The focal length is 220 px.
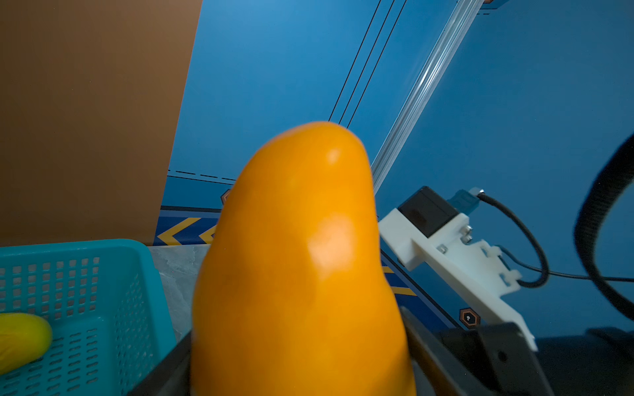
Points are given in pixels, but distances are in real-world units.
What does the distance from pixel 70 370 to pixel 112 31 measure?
1.306 ft

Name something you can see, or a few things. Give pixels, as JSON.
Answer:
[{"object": "mango", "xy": [301, 274]}]

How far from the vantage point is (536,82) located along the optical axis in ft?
1.611

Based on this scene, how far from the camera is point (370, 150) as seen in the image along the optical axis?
713 mm

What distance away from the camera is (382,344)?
0.062m

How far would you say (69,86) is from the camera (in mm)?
300

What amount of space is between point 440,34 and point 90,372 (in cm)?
94.3

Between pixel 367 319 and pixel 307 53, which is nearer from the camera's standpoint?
pixel 367 319

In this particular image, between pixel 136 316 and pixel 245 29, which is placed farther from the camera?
pixel 245 29

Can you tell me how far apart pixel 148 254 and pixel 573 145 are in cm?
78.4

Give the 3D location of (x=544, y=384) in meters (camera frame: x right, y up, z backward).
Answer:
(0.074, -0.056, -0.070)

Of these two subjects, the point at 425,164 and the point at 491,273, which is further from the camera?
the point at 425,164

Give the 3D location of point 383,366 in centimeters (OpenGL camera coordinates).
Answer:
(2.0, -4.4, -6.1)

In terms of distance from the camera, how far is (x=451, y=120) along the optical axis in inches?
24.22

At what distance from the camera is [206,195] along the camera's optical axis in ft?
1.609

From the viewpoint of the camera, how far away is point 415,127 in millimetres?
689

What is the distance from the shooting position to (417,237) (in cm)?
13.9

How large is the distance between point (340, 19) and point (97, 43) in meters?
0.405
